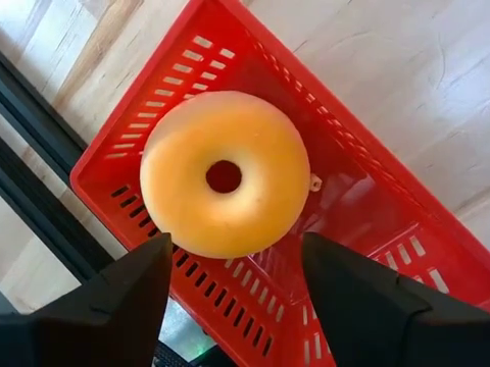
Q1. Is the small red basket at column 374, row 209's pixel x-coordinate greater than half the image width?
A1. Yes.

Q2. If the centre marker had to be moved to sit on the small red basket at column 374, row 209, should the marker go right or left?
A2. Right.

